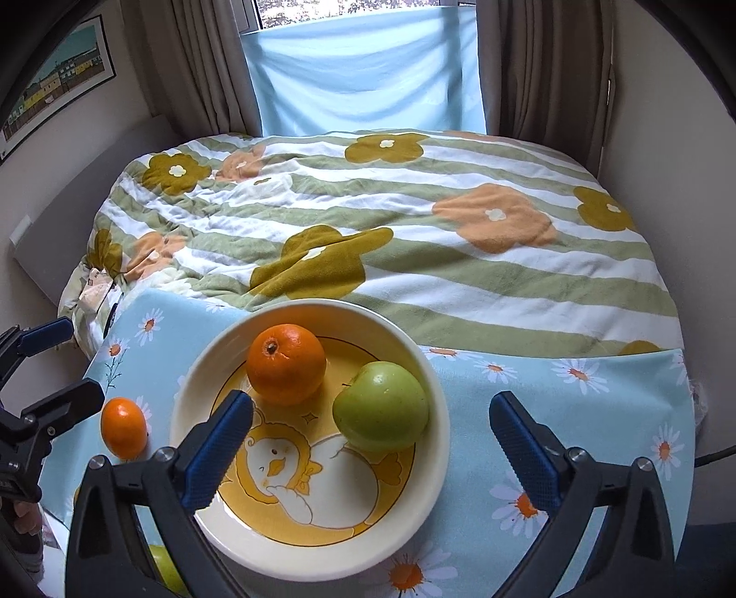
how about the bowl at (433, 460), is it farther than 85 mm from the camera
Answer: Yes.
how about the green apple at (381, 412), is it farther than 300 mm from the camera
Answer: No.
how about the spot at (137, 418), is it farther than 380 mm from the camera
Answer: No.
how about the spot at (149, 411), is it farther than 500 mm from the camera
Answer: No.
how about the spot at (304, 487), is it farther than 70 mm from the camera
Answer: Yes.
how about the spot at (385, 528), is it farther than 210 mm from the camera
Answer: No.
